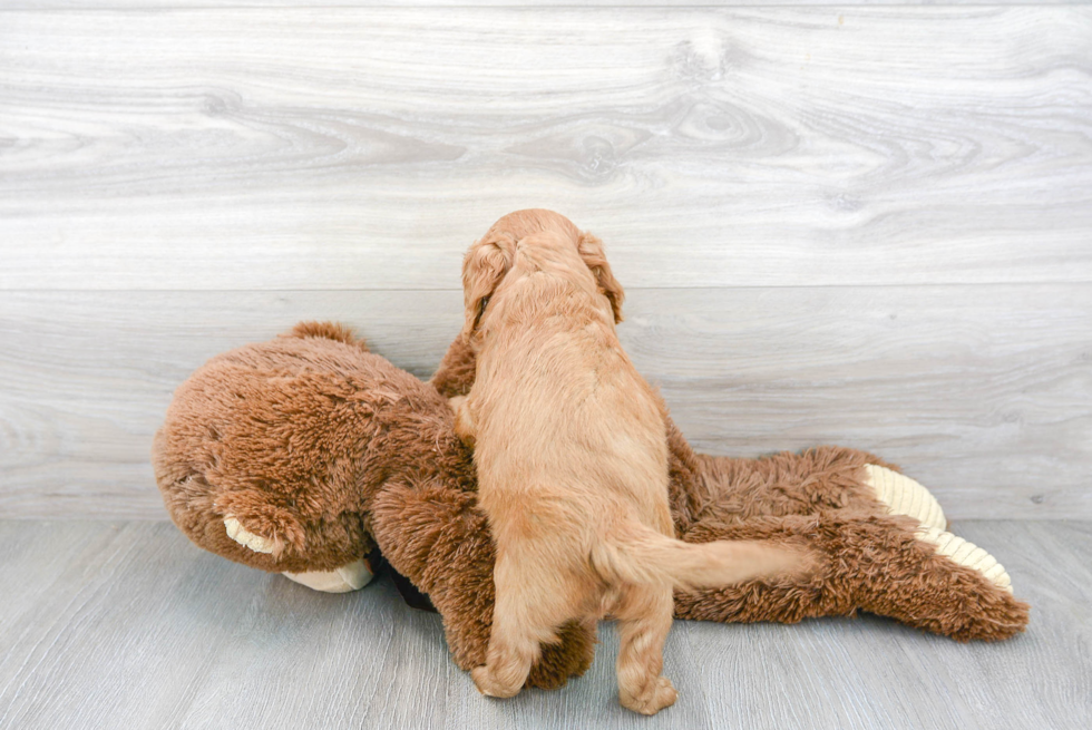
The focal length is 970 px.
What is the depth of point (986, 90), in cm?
80.5
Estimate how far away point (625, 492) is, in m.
0.636
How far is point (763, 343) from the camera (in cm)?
85.9
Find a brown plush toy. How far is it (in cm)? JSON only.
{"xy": [407, 490], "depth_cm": 73.1}
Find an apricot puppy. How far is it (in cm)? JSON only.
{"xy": [573, 460], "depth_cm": 63.6}
